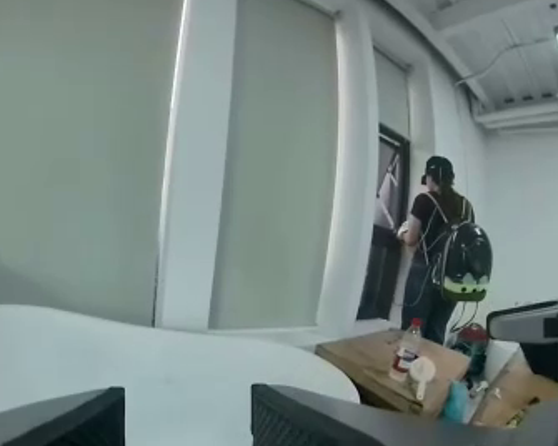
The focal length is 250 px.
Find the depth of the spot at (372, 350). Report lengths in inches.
41.9 in
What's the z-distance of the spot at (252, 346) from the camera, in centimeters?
99.0 cm
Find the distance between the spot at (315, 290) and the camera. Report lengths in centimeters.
157.4 cm
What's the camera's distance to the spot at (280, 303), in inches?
56.4 in
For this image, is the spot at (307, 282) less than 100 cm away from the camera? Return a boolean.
false
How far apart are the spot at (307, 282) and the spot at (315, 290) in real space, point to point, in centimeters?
9.3 cm
